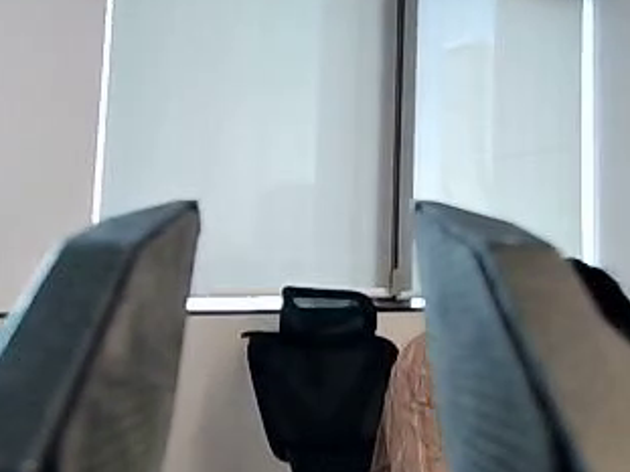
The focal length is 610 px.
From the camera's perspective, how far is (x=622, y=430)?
5.7 cm

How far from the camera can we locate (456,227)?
3.11 inches

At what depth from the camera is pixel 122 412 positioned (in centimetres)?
6.5

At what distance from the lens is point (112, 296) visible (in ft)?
0.214

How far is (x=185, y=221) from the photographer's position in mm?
86

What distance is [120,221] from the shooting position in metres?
0.079

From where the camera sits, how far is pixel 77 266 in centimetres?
6.8

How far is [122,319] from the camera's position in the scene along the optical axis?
0.212 feet

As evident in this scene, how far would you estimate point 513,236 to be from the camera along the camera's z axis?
0.076m
